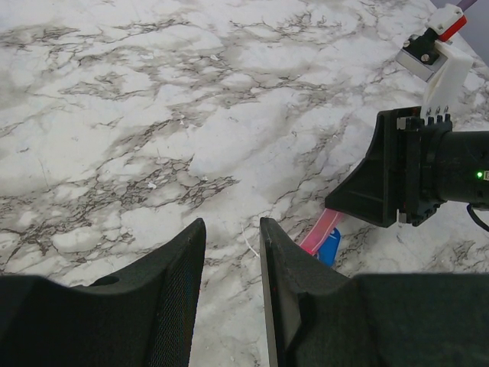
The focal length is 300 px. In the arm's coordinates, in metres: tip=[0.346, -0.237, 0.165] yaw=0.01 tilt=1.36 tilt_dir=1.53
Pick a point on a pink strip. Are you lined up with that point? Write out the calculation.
Pink strip: at (330, 217)
Spot straight below the gripper: (202, 280)
Error right in the image ≈ 0.132 m
Error up in the image ≈ 0.069 m
Image right, in the arm's axes = (cos(yaw), sin(yaw)) = (cos(0.01), sin(0.01)) = (1.000, 0.010)
Image up, in the arm's axes = (-sin(yaw), cos(yaw)) = (-0.010, 1.000)
Move = error right × image right + error up × image up = 0.132 × (1.000, 0.010) + 0.069 × (-0.010, 1.000) = (0.131, 0.070) m
Goal = tip + move = (0.346, -0.237) + (0.131, 0.070) = (0.477, -0.167) m
Distance to move = √(0.131² + 0.070²) = 0.149 m
Lined up (within 0.02 m)? 0.149 ≥ 0.02, so no
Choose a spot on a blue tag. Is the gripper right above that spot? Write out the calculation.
Blue tag: at (326, 254)
Spot straight below the gripper: (202, 280)
Error right in the image ≈ 0.127 m
Error up in the image ≈ 0.031 m
Image right, in the arm's axes = (cos(yaw), sin(yaw)) = (cos(0.01), sin(0.01)) = (1.000, 0.010)
Image up, in the arm's axes = (-sin(yaw), cos(yaw)) = (-0.010, 1.000)
Move = error right × image right + error up × image up = 0.127 × (1.000, 0.010) + 0.031 × (-0.010, 1.000) = (0.127, 0.032) m
Goal = tip + move = (0.346, -0.237) + (0.127, 0.032) = (0.473, -0.205) m
Distance to move = √(0.127² + 0.032²) = 0.131 m
Lined up (within 0.02 m)? 0.131 ≥ 0.02, so no
